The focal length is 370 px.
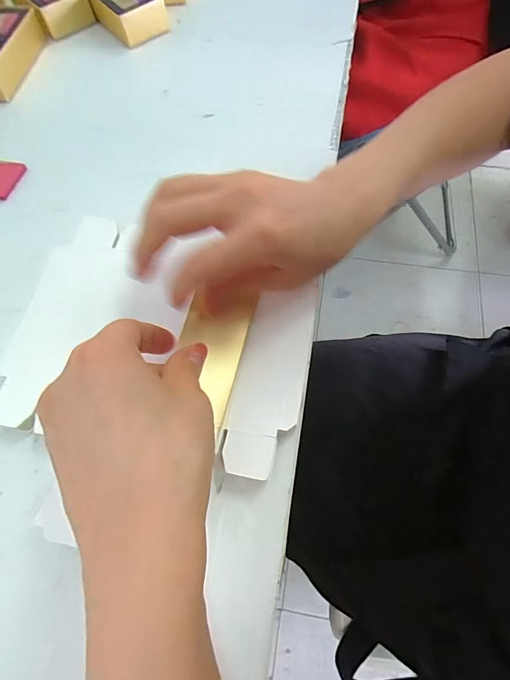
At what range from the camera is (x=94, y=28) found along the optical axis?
422 mm

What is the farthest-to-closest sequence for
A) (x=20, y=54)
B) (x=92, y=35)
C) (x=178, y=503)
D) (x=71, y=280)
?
(x=92, y=35) → (x=20, y=54) → (x=71, y=280) → (x=178, y=503)

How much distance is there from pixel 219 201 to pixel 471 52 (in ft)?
2.326

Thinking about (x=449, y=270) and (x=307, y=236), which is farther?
(x=449, y=270)

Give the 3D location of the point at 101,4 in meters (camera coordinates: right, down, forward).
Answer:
(-0.164, -0.360, 0.393)

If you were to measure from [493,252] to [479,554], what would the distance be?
1036mm

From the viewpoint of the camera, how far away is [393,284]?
1072 millimetres

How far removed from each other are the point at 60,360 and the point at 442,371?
1.122 feet

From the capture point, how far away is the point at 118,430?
0.137 meters

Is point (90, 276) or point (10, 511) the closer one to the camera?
point (10, 511)

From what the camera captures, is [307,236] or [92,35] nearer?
[307,236]

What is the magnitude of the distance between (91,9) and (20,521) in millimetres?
510

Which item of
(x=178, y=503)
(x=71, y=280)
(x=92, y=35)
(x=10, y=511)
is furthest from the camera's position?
(x=92, y=35)

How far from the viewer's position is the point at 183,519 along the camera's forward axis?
0.130m

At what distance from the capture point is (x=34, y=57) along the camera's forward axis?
1.308 feet

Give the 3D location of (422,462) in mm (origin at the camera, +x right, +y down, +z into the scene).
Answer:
(158, 115, 353)

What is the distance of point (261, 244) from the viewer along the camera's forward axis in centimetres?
18.9

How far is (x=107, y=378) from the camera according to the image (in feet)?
0.494

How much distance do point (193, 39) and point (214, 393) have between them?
40.6cm

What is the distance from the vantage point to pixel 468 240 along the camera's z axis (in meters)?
1.113

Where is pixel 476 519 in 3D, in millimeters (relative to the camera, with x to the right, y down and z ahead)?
(189, 152, 318)

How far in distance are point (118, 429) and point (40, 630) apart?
148 millimetres

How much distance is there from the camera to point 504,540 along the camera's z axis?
301 mm
